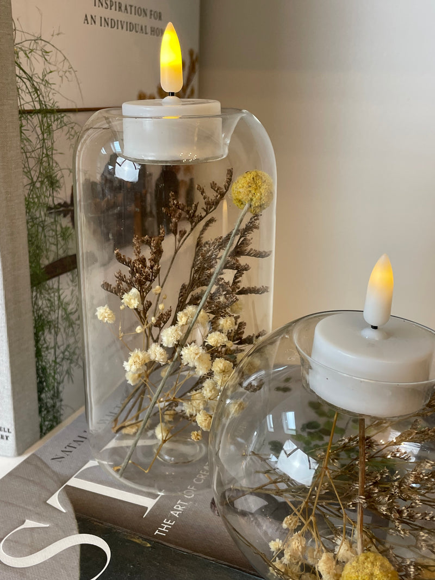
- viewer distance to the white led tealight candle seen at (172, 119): 30 centimeters.
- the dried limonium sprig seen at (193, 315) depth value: 32 centimeters.
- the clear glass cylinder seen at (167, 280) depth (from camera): 33 centimeters.
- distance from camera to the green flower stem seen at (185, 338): 32 centimeters.
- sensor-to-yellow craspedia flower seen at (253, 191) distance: 32 centimeters.
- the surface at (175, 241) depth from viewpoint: 32 centimeters.
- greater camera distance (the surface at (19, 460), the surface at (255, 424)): The surface at (19, 460).
